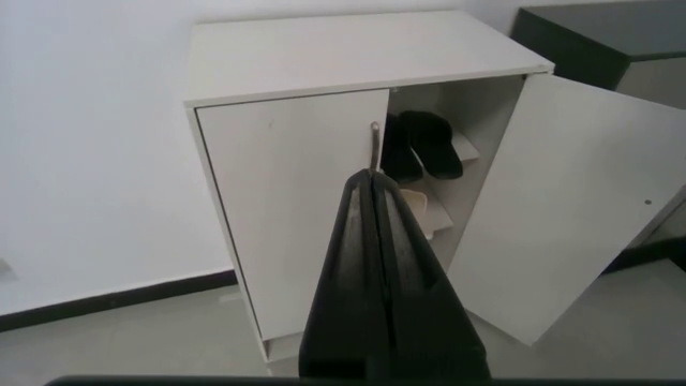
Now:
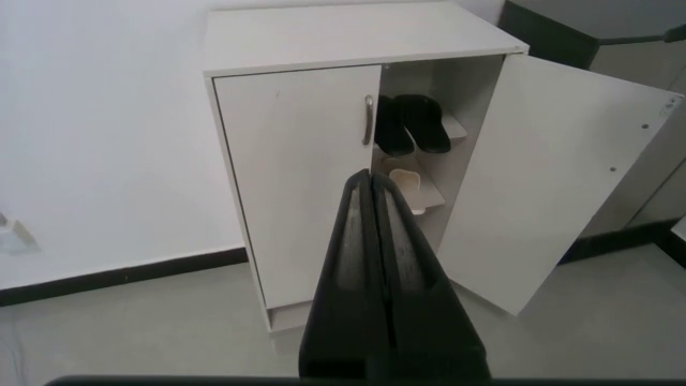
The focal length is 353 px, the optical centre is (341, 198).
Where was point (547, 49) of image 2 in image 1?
[568, 64]
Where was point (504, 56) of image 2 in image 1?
[525, 75]
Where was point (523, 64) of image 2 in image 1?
[547, 85]
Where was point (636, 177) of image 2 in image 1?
hidden
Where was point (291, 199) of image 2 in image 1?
[287, 233]
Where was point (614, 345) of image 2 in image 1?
[632, 372]
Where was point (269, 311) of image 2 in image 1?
[265, 342]
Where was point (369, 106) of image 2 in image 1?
[375, 133]
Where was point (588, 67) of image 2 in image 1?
[617, 85]
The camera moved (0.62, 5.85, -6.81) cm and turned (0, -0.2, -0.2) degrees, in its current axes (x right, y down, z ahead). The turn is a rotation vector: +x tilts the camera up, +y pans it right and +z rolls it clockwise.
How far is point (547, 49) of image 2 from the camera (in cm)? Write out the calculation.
In image 1: (568, 64)
Lens distortion: small
Corrected for the turn = (568, 64) rotated by (0, 0.2, 0.2) degrees = (570, 64)
Disparity in x = 570 − 547 = 23 px
Pixels from centre = 570 − 341 = 229 px
Depth = (focal length × move right − pixels from centre × move ahead) / disparity = (353 × 0.62 − 229 × (-6.81)) / 23 = (218.86 − (-1559.49)) / 23 = 1778.35 / 23 = 77.3 cm
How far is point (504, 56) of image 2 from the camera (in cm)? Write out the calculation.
In image 1: (525, 75)
Lens distortion: small
Corrected for the turn = (525, 75) rotated by (0, 0.2, 0.2) degrees = (527, 75)
Disparity in x = 527 − 504 = 23 px
Pixels from centre = 527 − 341 = 186 px
Depth = (focal length × move right − pixels from centre × move ahead) / disparity = (353 × 0.62 − 186 × (-6.81)) / 23 = (218.86 − (-1266.66)) / 23 = 1485.52 / 23 = 64.6 cm
